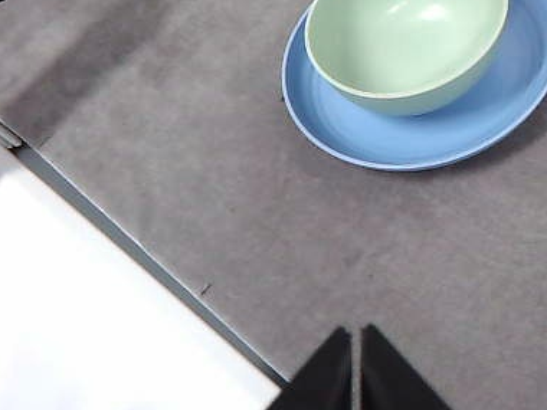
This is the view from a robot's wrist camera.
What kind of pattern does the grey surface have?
Mottled, stone-like
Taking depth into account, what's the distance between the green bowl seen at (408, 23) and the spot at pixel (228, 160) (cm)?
16.8 centimeters
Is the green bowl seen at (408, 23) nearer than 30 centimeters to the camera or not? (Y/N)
N
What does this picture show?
A pale green bowl sits on a blue plate on a mottled grey surface, with a dark gripper at the bottom edge and a white area at the lower left.
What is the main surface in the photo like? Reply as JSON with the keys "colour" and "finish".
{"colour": "grey", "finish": "mottled"}
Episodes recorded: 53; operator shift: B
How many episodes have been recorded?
53 episodes
